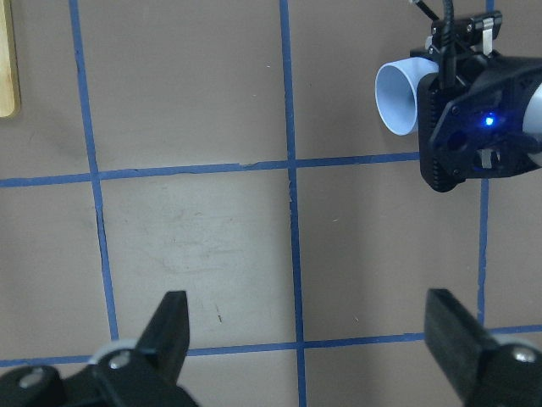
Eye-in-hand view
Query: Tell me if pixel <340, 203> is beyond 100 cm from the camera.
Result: Nope
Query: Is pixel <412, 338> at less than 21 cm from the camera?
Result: Nope
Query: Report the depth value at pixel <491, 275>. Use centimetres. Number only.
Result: 51.2
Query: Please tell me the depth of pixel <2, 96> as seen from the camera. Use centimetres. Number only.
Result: 45.3
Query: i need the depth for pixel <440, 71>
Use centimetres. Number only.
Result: 31.3
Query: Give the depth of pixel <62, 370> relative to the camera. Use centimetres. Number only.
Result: 51.6
